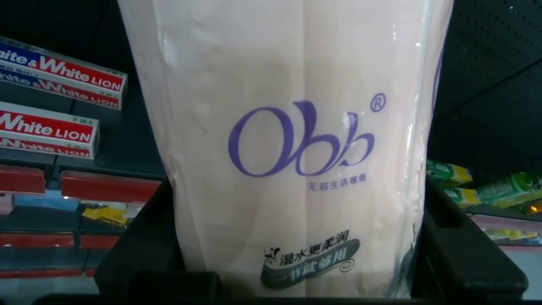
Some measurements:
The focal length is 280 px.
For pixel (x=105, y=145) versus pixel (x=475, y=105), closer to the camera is pixel (x=105, y=145).
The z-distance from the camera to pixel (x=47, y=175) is 32.6 centimeters.
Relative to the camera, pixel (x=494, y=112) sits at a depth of 84.7 centimeters.
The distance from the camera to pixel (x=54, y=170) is 32.9 centimeters.
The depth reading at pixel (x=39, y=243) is 64.2 centimeters.
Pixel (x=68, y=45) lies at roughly 44.0 centimeters from the camera.
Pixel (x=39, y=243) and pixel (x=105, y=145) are 47.4 centimeters apart.
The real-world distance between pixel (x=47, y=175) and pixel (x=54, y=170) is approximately 0.9 centimeters.
